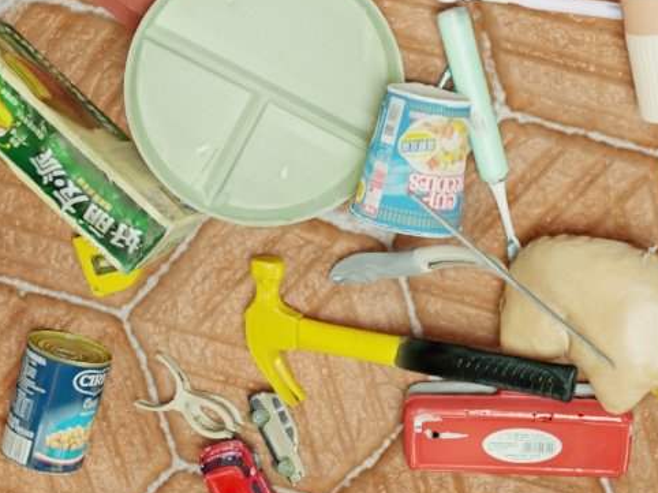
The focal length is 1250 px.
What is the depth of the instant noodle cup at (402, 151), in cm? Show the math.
Edges: (442, 90), (400, 233)
Physical size ~ 12.2 cm
Apparent size = sqrt((442 - 400)**2 + (233 - 90)**2) = 149 px
Depth = focal length * physical size / apparent size = 1250 * 12.2 / 149 = 102.3 cm
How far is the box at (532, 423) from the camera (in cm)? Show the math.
Edges: (403, 424), (631, 431)
Physical size ~ 20.2 cm
Apparent size = sqrt((631 - 403)**2 + (431 - 424)**2) = 228 px
Depth = focal length * physical size / apparent size = 1250 * 20.2 / 228 = 110.7 cm
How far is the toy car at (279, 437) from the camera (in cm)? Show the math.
Edges: (259, 391), (301, 481)
Physical size ~ 8.9 cm
Apparent size = sqrt((301 - 259)**2 + (481 - 391)**2) = 99 px
Depth = focal length * physical size / apparent size = 1250 * 8.9 / 99 = 112.4 cm
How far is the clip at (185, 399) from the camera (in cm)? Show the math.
Edges: (158, 353), (236, 436)
Physical size ~ 10.3 cm
Apparent size = sqrt((236 - 158)**2 + (436 - 353)**2) = 114 px
Depth = focal length * physical size / apparent size = 1250 * 10.3 / 114 = 112.9 cm
